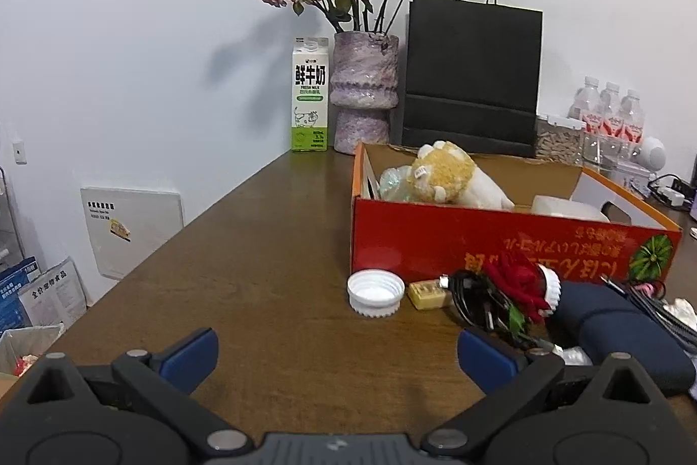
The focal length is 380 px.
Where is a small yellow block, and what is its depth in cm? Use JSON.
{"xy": [430, 294], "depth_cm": 27.3}
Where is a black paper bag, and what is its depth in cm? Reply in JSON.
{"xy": [473, 76], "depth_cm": 62.6}
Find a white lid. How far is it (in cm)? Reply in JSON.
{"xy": [375, 293], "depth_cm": 26.6}
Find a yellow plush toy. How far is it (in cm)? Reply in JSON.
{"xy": [448, 174], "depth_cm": 37.2}
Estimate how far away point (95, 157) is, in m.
0.986
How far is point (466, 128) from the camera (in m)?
0.664
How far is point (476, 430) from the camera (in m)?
0.062
